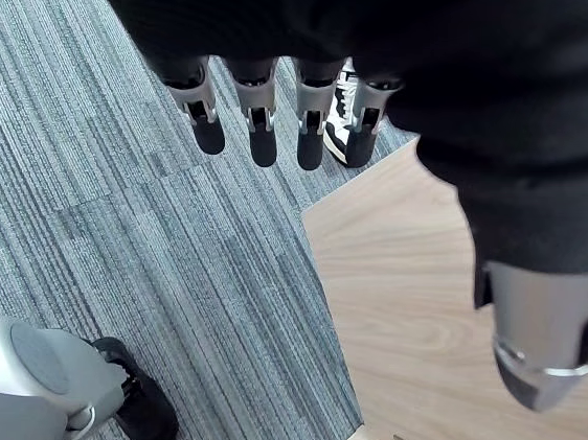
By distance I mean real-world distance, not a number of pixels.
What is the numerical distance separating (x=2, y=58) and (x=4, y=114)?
102 mm

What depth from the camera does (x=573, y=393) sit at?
0.775ft

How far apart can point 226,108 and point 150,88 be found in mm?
141

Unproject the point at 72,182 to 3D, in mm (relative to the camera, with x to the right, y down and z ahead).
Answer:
(-355, -61, 517)

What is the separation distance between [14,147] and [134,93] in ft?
0.675

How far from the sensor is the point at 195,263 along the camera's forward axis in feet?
1.819

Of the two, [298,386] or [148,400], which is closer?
[148,400]

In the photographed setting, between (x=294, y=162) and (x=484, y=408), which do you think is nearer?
(x=484, y=408)

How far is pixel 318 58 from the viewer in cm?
6.2

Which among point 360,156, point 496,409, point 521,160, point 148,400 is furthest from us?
point 148,400

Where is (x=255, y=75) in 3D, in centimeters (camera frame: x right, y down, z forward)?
(-1.3, -4.9, 10.9)

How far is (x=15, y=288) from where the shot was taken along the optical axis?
0.462m

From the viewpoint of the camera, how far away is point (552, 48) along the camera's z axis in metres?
0.035

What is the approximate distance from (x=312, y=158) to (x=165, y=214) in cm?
44.8

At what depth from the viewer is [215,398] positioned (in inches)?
20.36

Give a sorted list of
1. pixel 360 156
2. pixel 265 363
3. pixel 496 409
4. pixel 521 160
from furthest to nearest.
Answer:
pixel 265 363 > pixel 496 409 > pixel 360 156 > pixel 521 160

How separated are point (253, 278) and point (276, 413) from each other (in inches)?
9.13

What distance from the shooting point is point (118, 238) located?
523 millimetres

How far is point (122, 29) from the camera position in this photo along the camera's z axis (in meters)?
0.605

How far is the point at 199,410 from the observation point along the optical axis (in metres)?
0.506

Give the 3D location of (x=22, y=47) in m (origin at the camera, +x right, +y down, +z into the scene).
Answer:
(-0.455, -0.290, 0.538)

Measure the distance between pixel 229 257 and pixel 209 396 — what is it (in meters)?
0.227
